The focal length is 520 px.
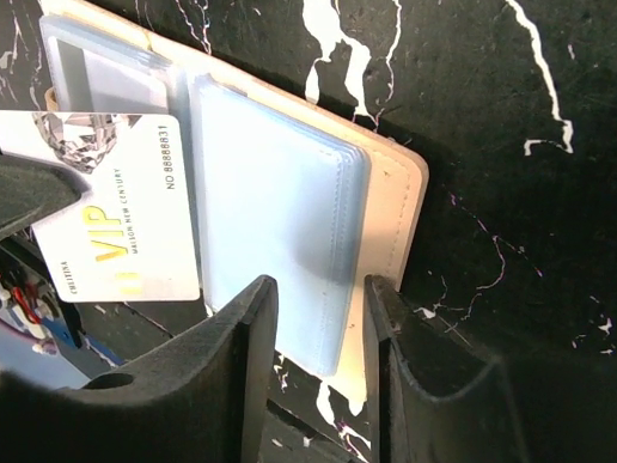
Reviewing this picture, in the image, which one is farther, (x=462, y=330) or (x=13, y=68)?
(x=13, y=68)

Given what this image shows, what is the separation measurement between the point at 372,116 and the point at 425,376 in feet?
0.25

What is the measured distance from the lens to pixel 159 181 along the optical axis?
0.17m

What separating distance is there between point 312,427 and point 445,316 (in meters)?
0.11

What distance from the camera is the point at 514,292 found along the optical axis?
127mm

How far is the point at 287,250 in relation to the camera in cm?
16.3

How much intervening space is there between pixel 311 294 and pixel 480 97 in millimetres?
83

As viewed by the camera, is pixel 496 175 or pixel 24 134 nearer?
pixel 496 175

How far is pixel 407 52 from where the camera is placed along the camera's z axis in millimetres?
115

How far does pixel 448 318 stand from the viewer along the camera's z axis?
14.6 cm

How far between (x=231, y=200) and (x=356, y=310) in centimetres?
5.3

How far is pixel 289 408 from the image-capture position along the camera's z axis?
23.4 cm

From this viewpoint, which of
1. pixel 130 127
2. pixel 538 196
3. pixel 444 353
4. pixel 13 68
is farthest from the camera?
pixel 13 68

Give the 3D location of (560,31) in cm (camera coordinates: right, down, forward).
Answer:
(4.7, -3.7, 9.3)

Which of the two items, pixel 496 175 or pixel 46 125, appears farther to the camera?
pixel 46 125

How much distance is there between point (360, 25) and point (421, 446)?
0.314 ft

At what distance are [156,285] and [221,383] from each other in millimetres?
127

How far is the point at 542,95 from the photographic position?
0.330 feet

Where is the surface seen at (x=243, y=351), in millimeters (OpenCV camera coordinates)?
(-13, 24, 104)

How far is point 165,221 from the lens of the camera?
18.6 centimetres

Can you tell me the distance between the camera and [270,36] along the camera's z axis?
139mm

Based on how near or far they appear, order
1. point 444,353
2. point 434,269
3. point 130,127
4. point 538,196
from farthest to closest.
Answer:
point 130,127
point 434,269
point 538,196
point 444,353

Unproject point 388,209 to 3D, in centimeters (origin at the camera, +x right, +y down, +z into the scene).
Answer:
(2.1, -0.6, 13.4)
